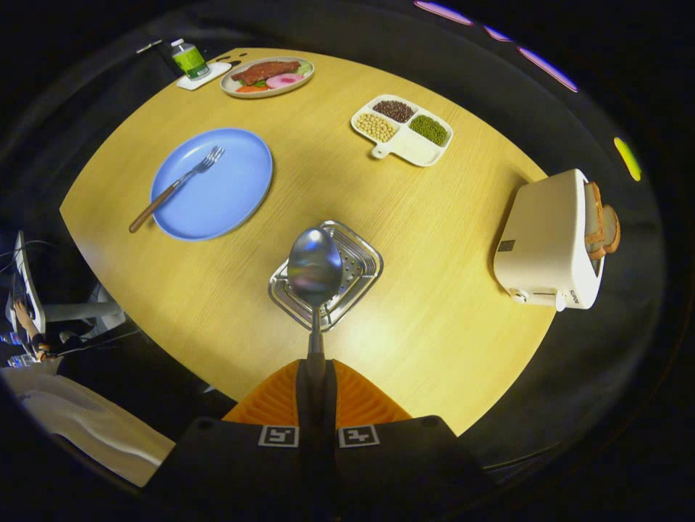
**camera to the round wooden desk at (x=429, y=239) distance pls
Use centimeters. Round it. Answer in a sentence.**
The round wooden desk at (x=429, y=239) is at a depth of 33 centimeters.

**i need the depth for the white divided bean tray at (x=402, y=130)
Use centimeters. Round it. Answer in a sentence.**
Along the camera's viewing axis, the white divided bean tray at (x=402, y=130) is 33 centimeters out.

**what depth is the surface at (x=239, y=261) at
Use centimeters. Round it. Answer in a sentence.**
The camera sees the surface at (x=239, y=261) at a depth of 29 centimeters.

**How far away does the surface at (x=489, y=240) sit from the point where this was shot? Use centimeters. Round it. Answer in a sentence.**
Measured from the camera, the surface at (x=489, y=240) is 34 centimeters away.

**What depth does the camera see the surface at (x=187, y=124) at? Use centimeters. Round it. Answer in a sentence.**
The surface at (x=187, y=124) has a depth from the camera of 31 centimeters.

**Can you tell me whether the surface at (x=489, y=315) or the surface at (x=195, y=338) is closer to the camera? Answer in a sentence.**
Looking at the surface at (x=489, y=315) and the surface at (x=195, y=338), what sits nearer the lens is the surface at (x=195, y=338).

**From this vantage point, how far off is the surface at (x=206, y=214)? Use centimeters. Round it. Answer in a sentence.**
Looking through the camera, the surface at (x=206, y=214) is about 29 centimeters away.

**distance the round wooden desk at (x=429, y=239) and the white divided bean tray at (x=402, y=130)
Use centimeters. Round it. Answer in a sentence.**
Measured point to point, the round wooden desk at (x=429, y=239) and the white divided bean tray at (x=402, y=130) are 21 centimeters apart.

